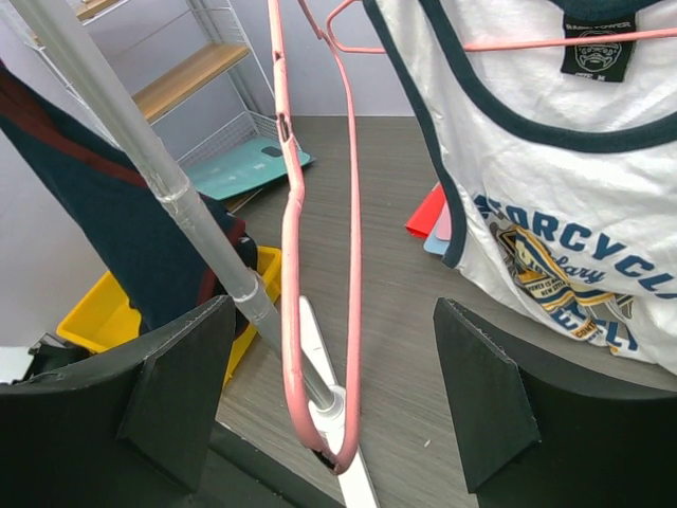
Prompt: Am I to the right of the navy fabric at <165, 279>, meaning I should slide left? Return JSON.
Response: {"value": true}

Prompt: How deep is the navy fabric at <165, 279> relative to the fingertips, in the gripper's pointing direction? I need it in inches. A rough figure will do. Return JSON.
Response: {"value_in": 9}

